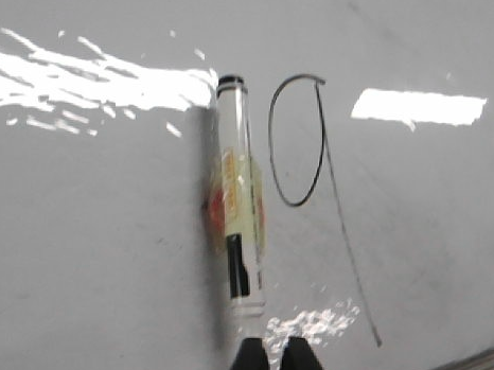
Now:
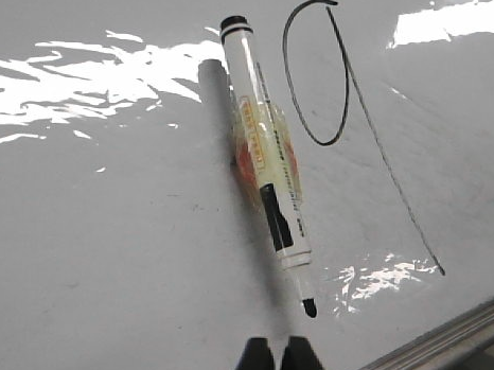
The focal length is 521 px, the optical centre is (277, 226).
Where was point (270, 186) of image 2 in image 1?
[238, 236]
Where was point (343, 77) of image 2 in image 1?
[319, 148]
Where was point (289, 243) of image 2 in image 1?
[246, 292]
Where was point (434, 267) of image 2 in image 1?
[371, 337]
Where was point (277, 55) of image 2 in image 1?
[262, 113]
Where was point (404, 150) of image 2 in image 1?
[362, 222]
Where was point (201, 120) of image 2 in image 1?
[181, 160]
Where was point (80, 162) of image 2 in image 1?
[55, 176]
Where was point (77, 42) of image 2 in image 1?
[77, 62]
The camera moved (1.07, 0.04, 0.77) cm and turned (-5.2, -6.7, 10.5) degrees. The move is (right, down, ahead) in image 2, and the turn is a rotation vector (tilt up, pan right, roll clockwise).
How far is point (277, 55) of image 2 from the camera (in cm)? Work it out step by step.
Same point in image 1: (262, 113)
Lens distortion: small
Without the rotation = (262, 113) rotated by (5.2, 6.7, -10.5) degrees = (298, 62)
Disparity in x = 298 - 277 = 21 px
Pixels from centre = 298 - 277 = 21 px
Depth = (focal length * move right - pixels from centre * move ahead) / disparity = (521 * 1.07 - 21 * 0.77) / 21 = (557.47 - 16.17) / 21 = 541.3 / 21 = 25.8 cm
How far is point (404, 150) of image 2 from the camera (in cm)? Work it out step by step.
Same point in image 1: (362, 222)
Lens distortion: small
Without the rotation = (362, 222) rotated by (5.2, 6.7, -10.5) degrees = (420, 152)
Disparity in x = 420 - 404 = 16 px
Pixels from centre = 420 - 277 = 143 px
Depth = (focal length * move right - pixels from centre * move ahead) / disparity = (521 * 1.07 - 143 * 0.77) / 16 = (557.47 - 110.11) / 16 = 447.36 / 16 = 28.0 cm
